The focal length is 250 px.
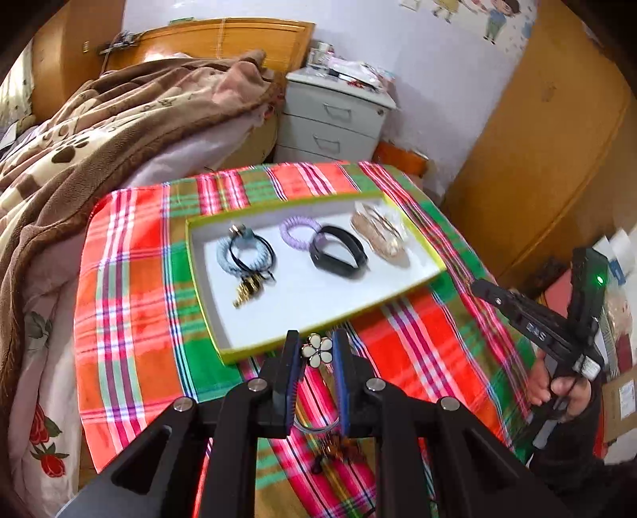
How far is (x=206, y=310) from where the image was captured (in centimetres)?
20.6

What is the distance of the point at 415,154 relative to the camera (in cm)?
106.7

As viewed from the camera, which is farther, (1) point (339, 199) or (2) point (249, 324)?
(1) point (339, 199)

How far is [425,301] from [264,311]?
19.7 cm

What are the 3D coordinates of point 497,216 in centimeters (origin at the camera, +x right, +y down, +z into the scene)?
(82.1, -25.9, 85.8)

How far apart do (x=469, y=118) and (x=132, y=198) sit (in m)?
1.542

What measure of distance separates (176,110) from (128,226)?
15.41 inches

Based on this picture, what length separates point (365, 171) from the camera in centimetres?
43.5

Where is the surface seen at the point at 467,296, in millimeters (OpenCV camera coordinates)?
(227, 33, 312)

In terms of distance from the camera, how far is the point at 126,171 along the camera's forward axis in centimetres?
32.5

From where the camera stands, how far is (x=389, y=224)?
0.995 feet

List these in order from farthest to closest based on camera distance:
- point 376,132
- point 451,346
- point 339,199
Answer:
1. point 376,132
2. point 339,199
3. point 451,346

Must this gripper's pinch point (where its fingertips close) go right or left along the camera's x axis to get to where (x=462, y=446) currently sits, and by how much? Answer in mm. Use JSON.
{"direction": "right", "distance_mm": 38}

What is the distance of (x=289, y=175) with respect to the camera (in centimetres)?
36.1

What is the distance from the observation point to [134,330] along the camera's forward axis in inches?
7.09

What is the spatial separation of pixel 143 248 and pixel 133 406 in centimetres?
17.1

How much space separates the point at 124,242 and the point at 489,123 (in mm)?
1605

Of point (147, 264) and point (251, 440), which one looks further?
point (147, 264)

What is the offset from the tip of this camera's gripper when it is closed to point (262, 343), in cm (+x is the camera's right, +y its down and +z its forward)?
(-4.0, 1.8, 4.8)

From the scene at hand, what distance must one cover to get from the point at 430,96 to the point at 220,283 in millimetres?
1394

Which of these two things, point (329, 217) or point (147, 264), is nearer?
point (147, 264)

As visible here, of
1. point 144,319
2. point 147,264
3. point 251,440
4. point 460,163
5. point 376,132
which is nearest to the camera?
point 251,440

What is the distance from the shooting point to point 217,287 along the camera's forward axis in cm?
23.0

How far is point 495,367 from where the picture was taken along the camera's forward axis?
0.822 feet

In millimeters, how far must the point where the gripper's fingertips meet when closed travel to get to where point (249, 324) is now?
106

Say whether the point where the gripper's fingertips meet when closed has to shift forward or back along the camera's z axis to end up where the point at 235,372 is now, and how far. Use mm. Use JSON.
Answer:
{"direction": "forward", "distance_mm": 59}

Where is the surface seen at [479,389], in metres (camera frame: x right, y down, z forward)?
(0.203, 0.142, 0.227)
